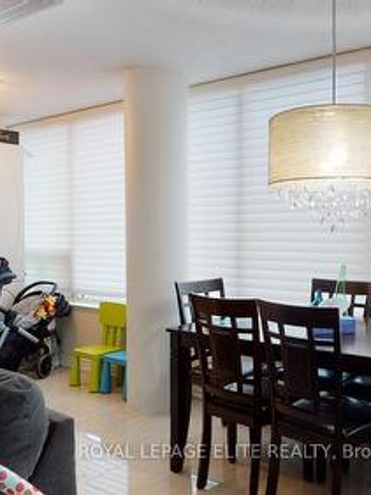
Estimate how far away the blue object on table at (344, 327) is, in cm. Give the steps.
Edges: (313, 331), (356, 322)
True size ≈ 22.4 cm
Apparent size = √((356 - 313)² + (331 - 322)²) = 44 px
Focal length ≈ 530 px
Distance from the camera = focal length · true size / apparent size = 530 · 22.4 / 44 = 269.8 cm
